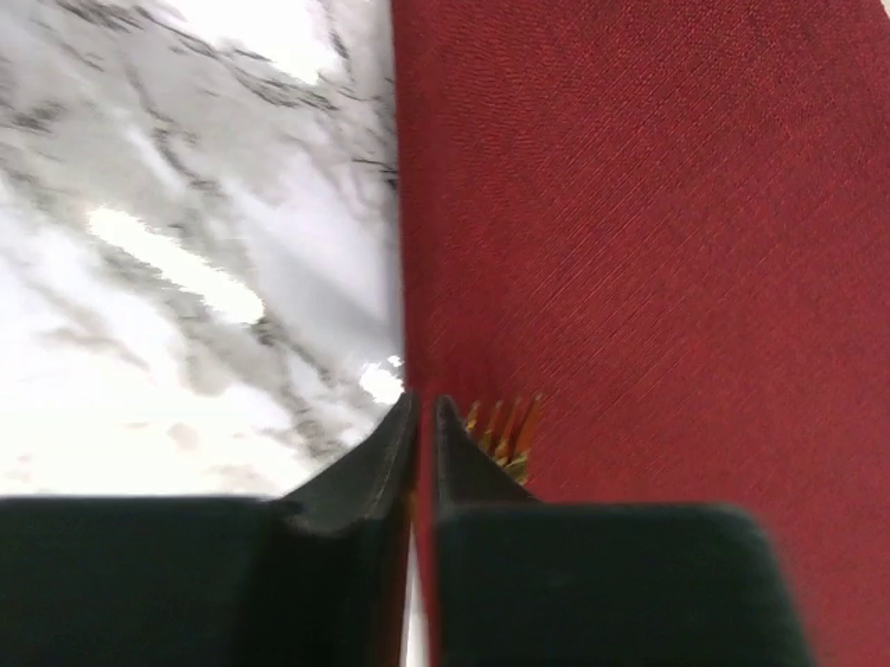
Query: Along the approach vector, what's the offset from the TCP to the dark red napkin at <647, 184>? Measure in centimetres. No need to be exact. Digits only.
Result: 6
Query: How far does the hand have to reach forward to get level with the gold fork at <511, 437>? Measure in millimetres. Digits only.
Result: 14
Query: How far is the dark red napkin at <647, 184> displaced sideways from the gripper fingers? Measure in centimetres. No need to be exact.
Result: 7 right
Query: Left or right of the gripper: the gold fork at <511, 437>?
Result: right
